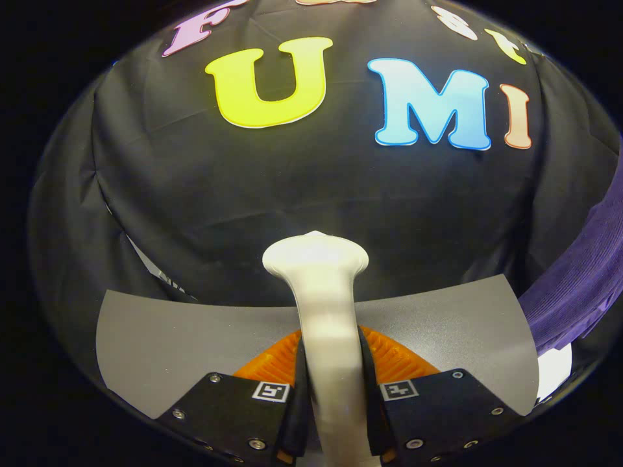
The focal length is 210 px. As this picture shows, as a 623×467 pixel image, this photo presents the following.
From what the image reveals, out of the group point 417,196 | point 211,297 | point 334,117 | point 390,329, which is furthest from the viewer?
point 211,297

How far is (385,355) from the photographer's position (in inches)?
3.68

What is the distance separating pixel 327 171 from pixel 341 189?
0.236 feet

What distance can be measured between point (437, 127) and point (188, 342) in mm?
693

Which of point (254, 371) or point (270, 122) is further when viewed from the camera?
point (270, 122)

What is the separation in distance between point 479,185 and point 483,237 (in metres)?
0.286

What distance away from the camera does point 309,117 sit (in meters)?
0.492

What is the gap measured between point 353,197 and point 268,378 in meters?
0.595

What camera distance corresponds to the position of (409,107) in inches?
16.32

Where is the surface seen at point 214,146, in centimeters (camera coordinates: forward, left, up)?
(51.4, 28.1, 28.4)

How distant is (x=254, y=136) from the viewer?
20.51 inches

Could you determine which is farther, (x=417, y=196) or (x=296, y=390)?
(x=417, y=196)

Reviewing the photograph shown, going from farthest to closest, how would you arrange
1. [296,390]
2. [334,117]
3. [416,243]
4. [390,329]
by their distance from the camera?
[416,243], [334,117], [390,329], [296,390]

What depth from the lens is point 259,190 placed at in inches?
24.20

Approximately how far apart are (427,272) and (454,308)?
74.5cm

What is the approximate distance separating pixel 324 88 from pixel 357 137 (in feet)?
0.609

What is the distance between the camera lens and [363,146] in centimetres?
52.8

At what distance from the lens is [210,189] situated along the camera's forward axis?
583 mm

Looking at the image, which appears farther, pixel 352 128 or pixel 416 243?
pixel 416 243

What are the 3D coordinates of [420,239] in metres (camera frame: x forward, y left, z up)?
(0.682, -0.382, -0.022)

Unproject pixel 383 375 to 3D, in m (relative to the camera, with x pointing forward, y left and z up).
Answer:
(0.074, -0.032, -0.076)

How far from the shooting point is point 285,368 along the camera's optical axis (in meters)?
0.087

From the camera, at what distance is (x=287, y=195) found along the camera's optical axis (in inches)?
24.87
